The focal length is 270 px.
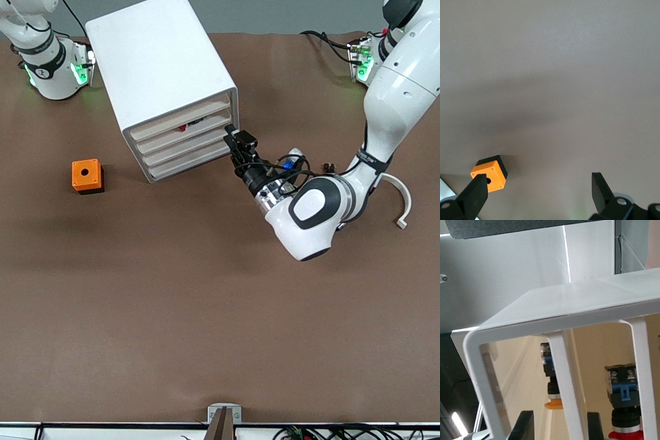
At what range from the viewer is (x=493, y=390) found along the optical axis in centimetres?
22.2

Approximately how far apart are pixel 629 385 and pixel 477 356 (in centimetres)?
14.5

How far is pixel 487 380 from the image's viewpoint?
21.8cm

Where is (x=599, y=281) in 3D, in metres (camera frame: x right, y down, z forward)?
(0.083, -0.081, 0.440)

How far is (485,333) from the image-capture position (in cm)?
20.7

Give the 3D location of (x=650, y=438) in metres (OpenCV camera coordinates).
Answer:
(0.092, 0.100, 0.234)

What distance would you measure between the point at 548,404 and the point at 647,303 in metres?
0.17

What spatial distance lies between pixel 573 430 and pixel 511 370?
91mm

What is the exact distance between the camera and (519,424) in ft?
0.47

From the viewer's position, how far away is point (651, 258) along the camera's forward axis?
61.6cm

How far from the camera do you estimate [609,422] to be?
29.0 cm

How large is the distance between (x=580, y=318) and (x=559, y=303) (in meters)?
0.07

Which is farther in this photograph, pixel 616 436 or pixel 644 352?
pixel 616 436

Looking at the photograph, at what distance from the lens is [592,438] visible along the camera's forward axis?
128 mm

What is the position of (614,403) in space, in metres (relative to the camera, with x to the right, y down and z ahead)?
(0.064, 0.074, 0.261)

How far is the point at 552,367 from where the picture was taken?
11.77 inches

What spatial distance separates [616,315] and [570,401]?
0.08 meters

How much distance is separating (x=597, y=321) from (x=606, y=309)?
0.038 feet
